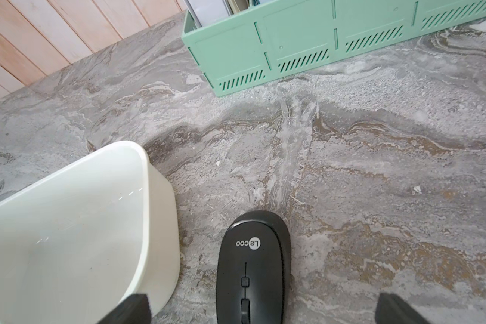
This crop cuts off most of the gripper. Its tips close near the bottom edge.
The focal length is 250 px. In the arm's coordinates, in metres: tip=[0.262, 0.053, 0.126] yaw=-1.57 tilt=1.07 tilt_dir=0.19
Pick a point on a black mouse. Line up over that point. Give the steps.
Black mouse: at (250, 281)
Going straight down, the gripper lands at: (319, 323)
Gap right in the picture: about -0.044 m
Gap up in the picture: about 0.025 m
Picture right, in the arm's axes = (cos(yaw), sin(yaw)) = (cos(-1.57), sin(-1.57)) = (0.001, -1.000)
Picture up, in the arm's axes = (-sin(yaw), cos(yaw)) = (1.000, 0.001)
Move = gap right * picture right + gap up * picture up = -0.044 * (0.001, -1.000) + 0.025 * (1.000, 0.001) = (0.025, 0.044) m
Goal = tip + move = (0.262, 0.053) + (0.025, 0.044) = (0.287, 0.097) m
Distance to move = sqrt(0.025^2 + 0.044^2) = 0.051 m
Lined up to begin with (within 0.02 m)? 0.051 >= 0.02, so no
